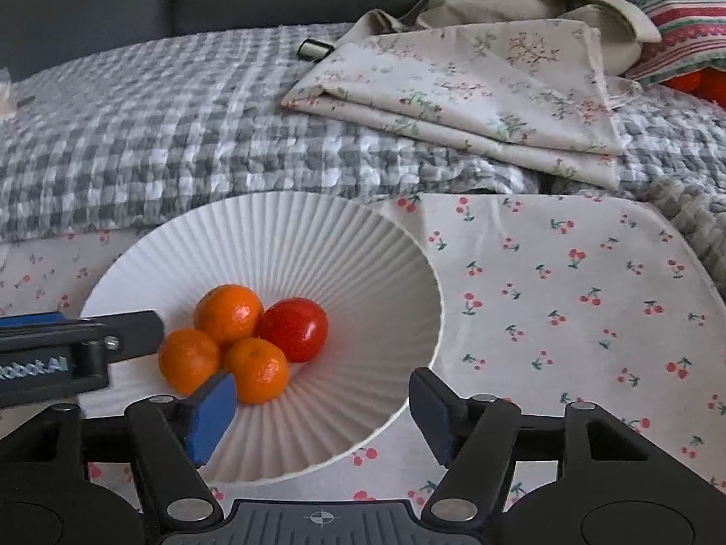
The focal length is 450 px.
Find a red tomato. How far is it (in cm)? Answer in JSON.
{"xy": [296, 330], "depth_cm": 24.2}
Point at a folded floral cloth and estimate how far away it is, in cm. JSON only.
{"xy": [474, 94], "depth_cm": 39.6}
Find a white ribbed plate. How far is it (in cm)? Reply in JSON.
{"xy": [359, 263], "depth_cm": 28.3}
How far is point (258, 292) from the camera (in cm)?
29.8
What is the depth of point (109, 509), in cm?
5.4
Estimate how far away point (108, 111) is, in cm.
43.5
